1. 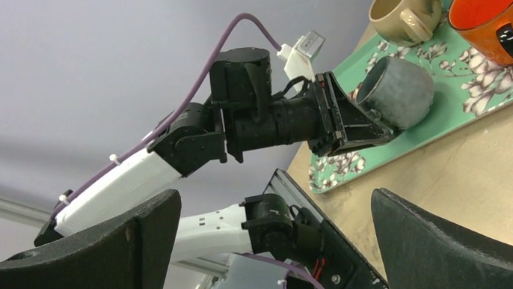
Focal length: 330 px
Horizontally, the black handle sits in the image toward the right.
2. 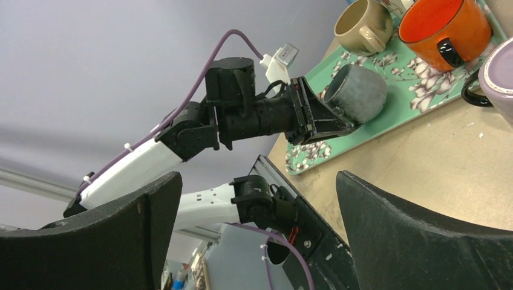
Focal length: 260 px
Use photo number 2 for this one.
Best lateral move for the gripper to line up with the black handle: right.
